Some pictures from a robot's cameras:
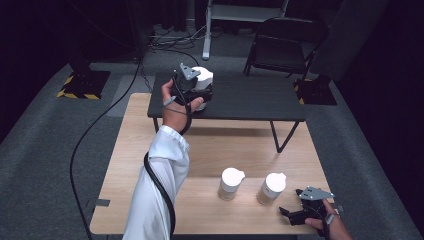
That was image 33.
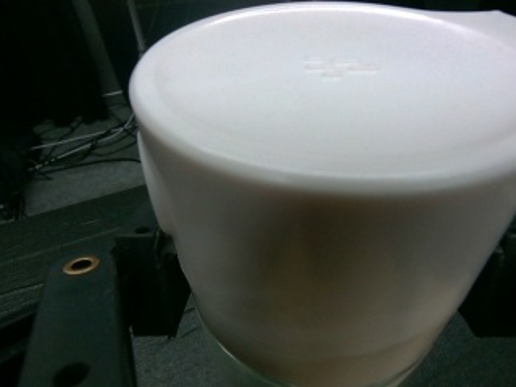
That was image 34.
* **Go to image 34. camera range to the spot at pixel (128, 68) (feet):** 6.9
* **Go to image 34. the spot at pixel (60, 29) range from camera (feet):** 6.2
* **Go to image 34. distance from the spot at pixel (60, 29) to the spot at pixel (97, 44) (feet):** 0.6
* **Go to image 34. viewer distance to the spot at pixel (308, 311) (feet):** 0.2
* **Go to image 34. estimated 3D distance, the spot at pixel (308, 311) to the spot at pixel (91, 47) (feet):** 7.7
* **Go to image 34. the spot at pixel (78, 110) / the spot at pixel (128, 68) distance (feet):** 1.3
